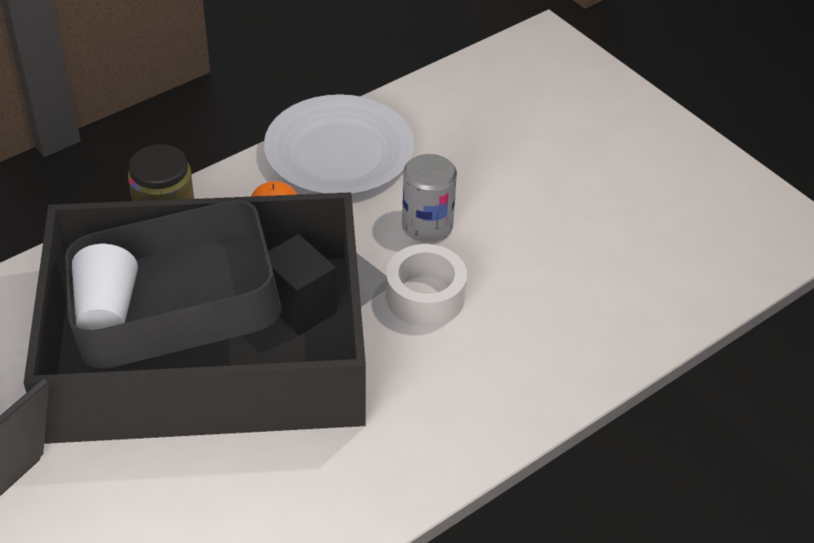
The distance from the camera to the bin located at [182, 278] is 1.72 m.
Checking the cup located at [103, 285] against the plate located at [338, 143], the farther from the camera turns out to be the plate.
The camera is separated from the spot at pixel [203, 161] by 3.22 m.
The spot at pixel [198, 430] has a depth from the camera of 1.65 m.
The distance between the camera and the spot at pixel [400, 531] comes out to 1.57 m.
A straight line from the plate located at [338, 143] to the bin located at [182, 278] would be 0.42 m long.
